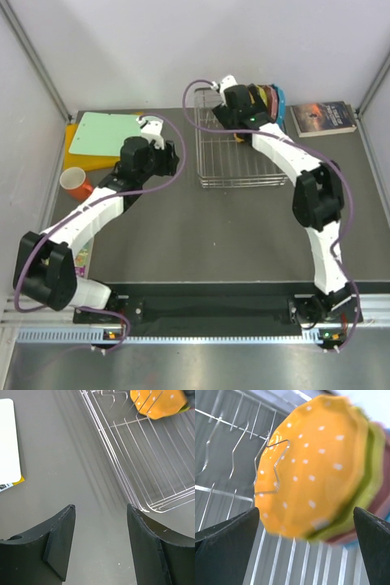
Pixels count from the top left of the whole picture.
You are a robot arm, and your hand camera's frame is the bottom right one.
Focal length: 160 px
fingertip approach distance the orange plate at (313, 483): 4.0 centimeters
